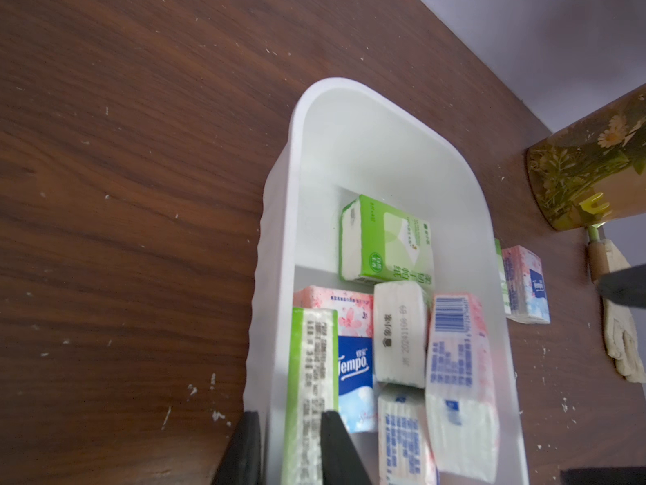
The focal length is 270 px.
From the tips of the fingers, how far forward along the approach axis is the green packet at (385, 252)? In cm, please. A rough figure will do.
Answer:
The green packet at (385, 252) is 10 centimeters ahead.
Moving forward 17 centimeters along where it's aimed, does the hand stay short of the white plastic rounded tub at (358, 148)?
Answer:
No
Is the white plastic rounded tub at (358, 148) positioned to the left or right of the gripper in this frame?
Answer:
It's right for the white plastic rounded tub at (358, 148).
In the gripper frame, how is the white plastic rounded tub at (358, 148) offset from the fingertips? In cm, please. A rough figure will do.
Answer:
The TCP reaches the white plastic rounded tub at (358, 148) after a tool-frame translation of 4 centimeters right, 7 centimeters up and 13 centimeters forward.
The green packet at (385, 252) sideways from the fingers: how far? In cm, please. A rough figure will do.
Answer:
For the green packet at (385, 252): 6 centimeters right.
